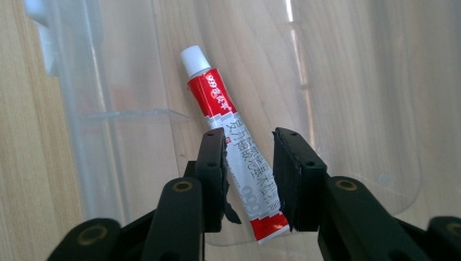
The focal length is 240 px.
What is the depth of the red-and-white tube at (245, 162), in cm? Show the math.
Actual size ≈ 13.1 cm
Endpoints: (194, 46), (277, 234)
Size in pixels = √((277 − 194)² + (234 − 46)²) = 206 px
Depth = focal length × actual size ÷ size in pixels = 240 × 13.1 ÷ 206 = 15.3 cm
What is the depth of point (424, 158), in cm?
17.1
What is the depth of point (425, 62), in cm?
16.9
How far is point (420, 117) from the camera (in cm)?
17.0
